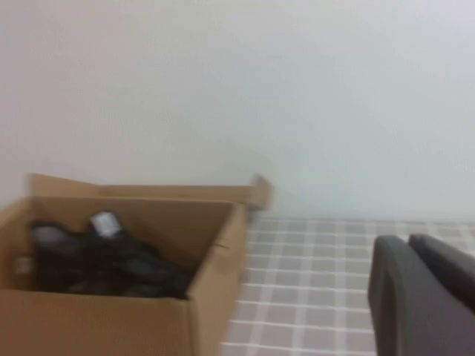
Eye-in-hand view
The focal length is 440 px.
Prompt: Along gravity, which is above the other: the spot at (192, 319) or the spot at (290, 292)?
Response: spot at (192, 319)

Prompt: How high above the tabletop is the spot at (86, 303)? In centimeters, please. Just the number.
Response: 10.9

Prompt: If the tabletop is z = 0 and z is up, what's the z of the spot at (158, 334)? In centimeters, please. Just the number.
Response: 7.6

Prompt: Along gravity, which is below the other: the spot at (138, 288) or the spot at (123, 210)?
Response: spot at (138, 288)

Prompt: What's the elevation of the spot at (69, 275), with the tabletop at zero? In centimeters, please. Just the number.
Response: 5.6

